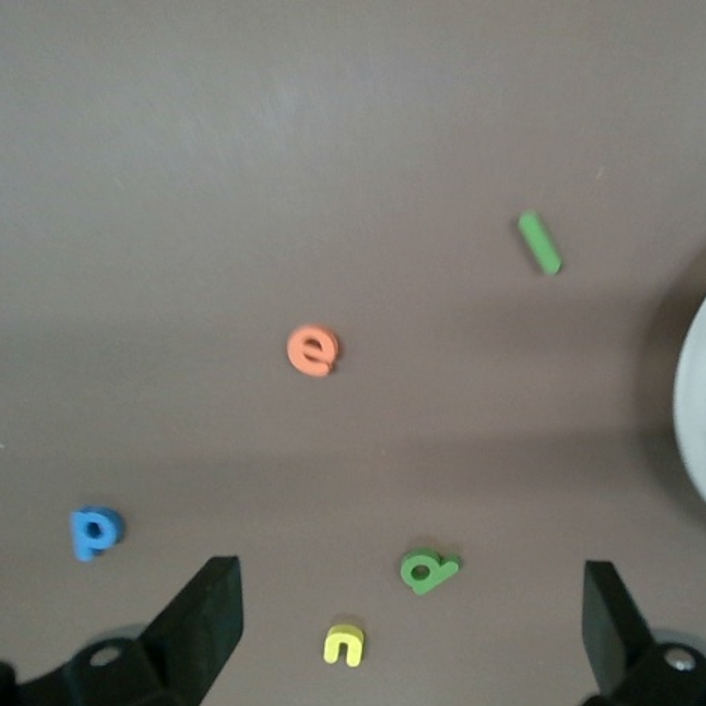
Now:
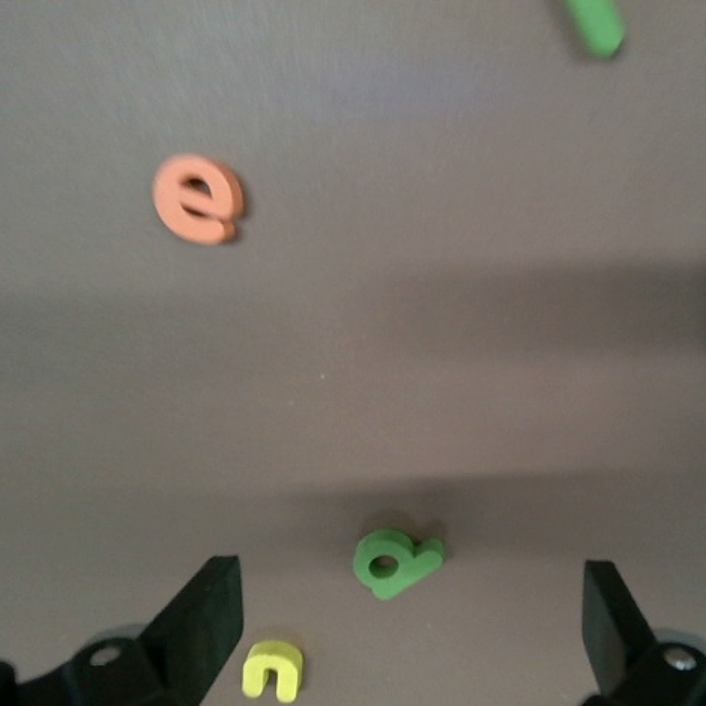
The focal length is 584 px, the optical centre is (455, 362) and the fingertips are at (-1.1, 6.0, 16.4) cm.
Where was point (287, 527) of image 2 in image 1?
[356, 546]
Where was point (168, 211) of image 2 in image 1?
[295, 357]
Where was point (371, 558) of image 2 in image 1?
[412, 566]
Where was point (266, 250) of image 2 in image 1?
[352, 379]
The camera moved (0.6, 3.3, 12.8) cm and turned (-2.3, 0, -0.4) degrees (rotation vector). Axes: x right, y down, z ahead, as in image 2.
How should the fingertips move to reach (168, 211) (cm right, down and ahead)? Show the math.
In image 1: (295, 357)
Lens distortion: small
Without the rotation = (295, 357) rotated by (2.3, 0, 0.4) degrees = (295, 332)
Parallax in x = 295 − 168 = 127 px
Pixels from centre = 295 − 455 = -160 px
Depth = (focal length × move right − pixels from centre × move ahead) / parallax = (584 × 0.6 − (-160) × 12.8) / 127 = (350.4 − (-2048)) / 127 = 2398.4 / 127 = 18.9 cm
Right of the camera ≈ -9.4 cm
Down from the camera ≈ -5.0 cm
Offset = (right, down, depth) − fingertips = (-9.4, -5.0, 18.9) − (-1.1, 6.0, 16.4) = (-8.3, -11.0, 2.5) cm
Would closing now pinch that exact spot? no
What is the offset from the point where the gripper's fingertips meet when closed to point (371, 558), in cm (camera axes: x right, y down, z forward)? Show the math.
In image 1: (412, 566)
Lens distortion: small
Without the rotation = (412, 566) rotated by (2.3, 0, 0.4) degrees = (411, 540)
Parallax in x = 411 − 371 = 40 px
Pixels from centre = 411 − 455 = -44 px
Depth = (focal length × move right − pixels from centre × move ahead) / parallax = (584 × 0.6 − (-44) × 12.8) / 40 = (350.4 − (-563.2)) / 40 = 913.6 / 40 = 22.8 cm
Right of the camera = (x − centre x) × depth / focal length = (371 − 455) × 22.8 / 584 = -3.3 cm
Down from the camera = (y − centre y) × depth / focal length = (558 − 362) × 22.8 / 584 = 7.7 cm
Offset = (right, down, depth) − fingertips = (-3.3, 7.7, 22.8) − (-1.1, 6.0, 16.4) = (-2.2, 1.7, 6.4) cm
Would closing now pinch that exact spot? no
